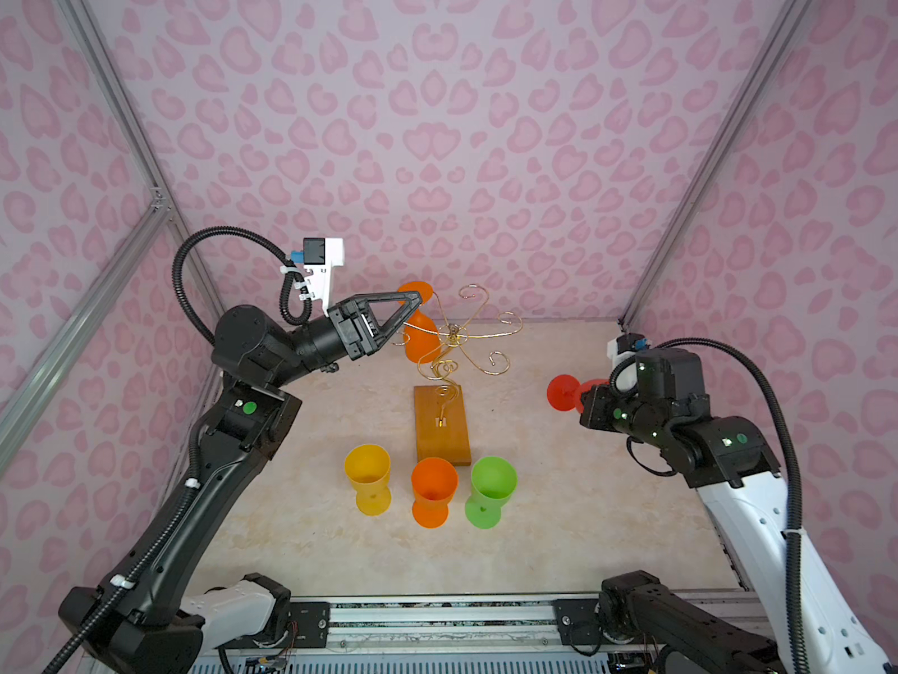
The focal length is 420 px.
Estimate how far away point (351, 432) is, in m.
1.00
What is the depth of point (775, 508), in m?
0.41
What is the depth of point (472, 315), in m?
1.25
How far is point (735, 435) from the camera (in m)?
0.44
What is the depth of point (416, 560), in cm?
82.4
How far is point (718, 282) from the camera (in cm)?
92.2
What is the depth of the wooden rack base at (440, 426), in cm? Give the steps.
True size ~ 12.2 cm
Edge pixels: (415, 427), (466, 425)
Apparent size = sqrt((466 - 415)**2 + (427 - 425)**2) = 51 px
Depth = focal length * true size / apparent size = 420 * 12.2 / 51 = 100.5 cm
